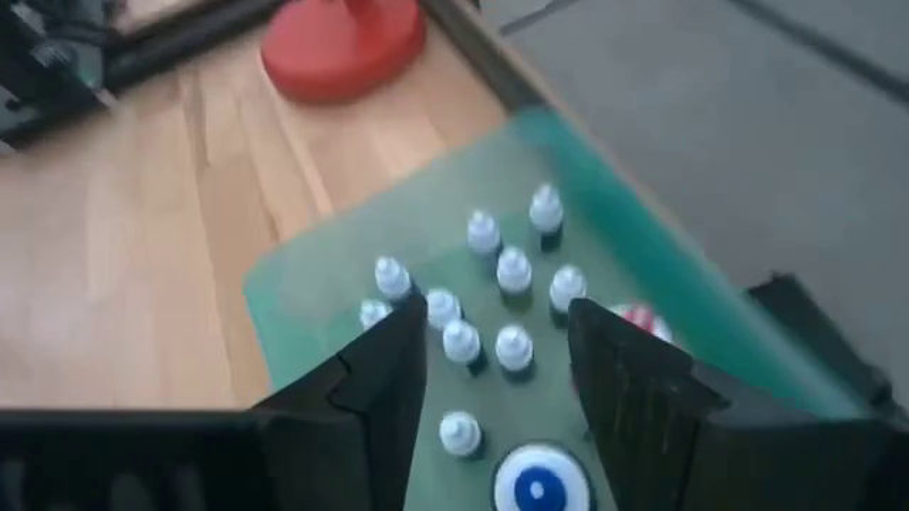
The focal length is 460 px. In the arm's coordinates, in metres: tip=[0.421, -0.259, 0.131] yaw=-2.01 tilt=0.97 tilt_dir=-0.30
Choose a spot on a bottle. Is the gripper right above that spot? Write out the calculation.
Bottle: pixel (547, 213)
Spot straight below the gripper: (531, 454)
Error right in the image ≈ 0.022 m
Error up in the image ≈ 0.112 m
Image right, in the arm's axes = (cos(yaw), sin(yaw)) = (cos(-2.01), sin(-2.01)) = (-0.425, -0.905)
Image up, in the arm's axes = (-sin(yaw), cos(yaw)) = (0.905, -0.425)
Move = error right × image right + error up × image up = 0.022 × (-0.425, -0.905) + 0.112 × (0.905, -0.425) = (0.092, -0.068) m
New position = tip + move = (0.421, -0.259) + (0.092, -0.068) = (0.513, -0.327) m
Length of the move = √(0.092² + (-0.068)²) = 0.114 m
Lined up (within 0.02 m)? 0.114 ≥ 0.02, so no
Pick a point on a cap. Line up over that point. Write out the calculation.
Cap: pixel (570, 283)
Spot straight below the gripper: (531, 454)
Error right in the image ≈ 0.028 m
Error up in the image ≈ 0.066 m
Image right, in the arm's axes = (cos(yaw), sin(yaw)) = (cos(-2.01), sin(-2.01)) = (-0.425, -0.905)
Image up, in the arm's axes = (-sin(yaw), cos(yaw)) = (0.905, -0.425)
Move = error right × image right + error up × image up = 0.028 × (-0.425, -0.905) + 0.066 × (0.905, -0.425) = (0.048, -0.053) m
New position = tip + move = (0.421, -0.259) + (0.048, -0.053) = (0.469, -0.312) m
Length of the move = √(0.048² + (-0.053)²) = 0.072 m
Lined up before the move (within 0.02 m)? 0.072 ≥ 0.02, so no
